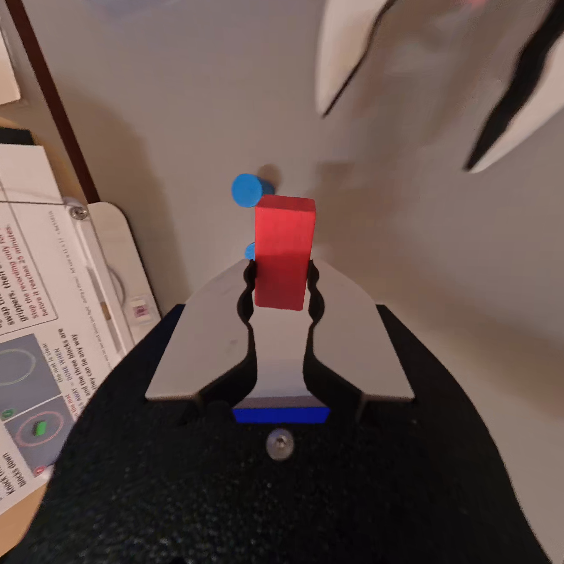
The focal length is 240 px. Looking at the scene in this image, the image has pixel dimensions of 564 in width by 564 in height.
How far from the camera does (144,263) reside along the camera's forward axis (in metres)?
0.330

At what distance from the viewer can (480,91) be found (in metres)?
0.215

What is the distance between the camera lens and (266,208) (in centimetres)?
11.4

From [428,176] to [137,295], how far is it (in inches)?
15.55

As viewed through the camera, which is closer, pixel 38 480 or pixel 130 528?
pixel 130 528

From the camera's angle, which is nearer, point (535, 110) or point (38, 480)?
point (535, 110)

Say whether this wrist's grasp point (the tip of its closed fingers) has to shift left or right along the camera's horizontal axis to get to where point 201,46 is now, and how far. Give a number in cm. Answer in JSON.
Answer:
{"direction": "left", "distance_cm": 8.0}

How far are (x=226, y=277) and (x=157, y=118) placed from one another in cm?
26.7

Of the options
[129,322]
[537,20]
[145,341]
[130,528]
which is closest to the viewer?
[130,528]

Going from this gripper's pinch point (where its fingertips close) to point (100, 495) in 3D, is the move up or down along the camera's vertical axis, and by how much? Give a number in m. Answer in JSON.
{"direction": "down", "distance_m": 0.049}

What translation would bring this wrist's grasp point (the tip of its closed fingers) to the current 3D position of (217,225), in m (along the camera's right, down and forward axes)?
(-0.080, -0.060, 0.152)

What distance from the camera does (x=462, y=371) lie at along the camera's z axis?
30.3 cm

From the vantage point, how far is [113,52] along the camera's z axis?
0.252m

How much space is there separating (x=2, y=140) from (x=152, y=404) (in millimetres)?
250

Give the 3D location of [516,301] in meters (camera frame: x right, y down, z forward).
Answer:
(0.264, 0.022, 0.266)

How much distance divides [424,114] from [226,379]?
0.290 m

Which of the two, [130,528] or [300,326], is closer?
[130,528]

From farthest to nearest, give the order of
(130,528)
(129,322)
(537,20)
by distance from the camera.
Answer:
(129,322)
(537,20)
(130,528)

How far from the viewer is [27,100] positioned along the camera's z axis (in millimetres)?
283

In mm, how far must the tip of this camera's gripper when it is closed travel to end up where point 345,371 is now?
86

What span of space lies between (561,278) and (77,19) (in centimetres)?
57.8

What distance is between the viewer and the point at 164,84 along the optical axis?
0.255 meters

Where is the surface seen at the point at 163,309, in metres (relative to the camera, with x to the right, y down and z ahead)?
(-0.176, 0.041, 0.350)

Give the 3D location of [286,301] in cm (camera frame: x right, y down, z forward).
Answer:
(0.3, 1.2, 14.1)

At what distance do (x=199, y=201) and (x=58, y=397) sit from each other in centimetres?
23.9

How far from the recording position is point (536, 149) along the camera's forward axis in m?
0.221

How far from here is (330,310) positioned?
89 millimetres
